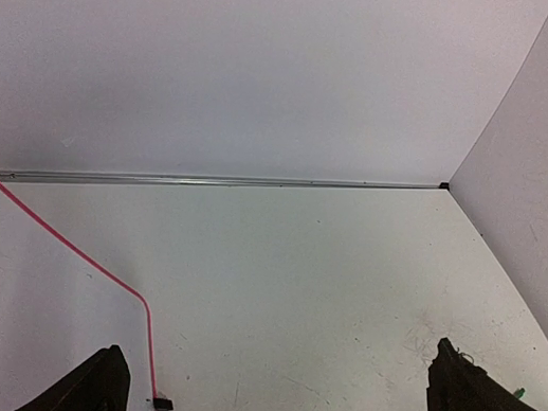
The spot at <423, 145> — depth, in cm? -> 84.7 centimetres
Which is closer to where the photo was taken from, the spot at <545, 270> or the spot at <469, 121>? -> the spot at <545, 270>
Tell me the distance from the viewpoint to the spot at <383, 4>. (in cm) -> 55.3 centimetres
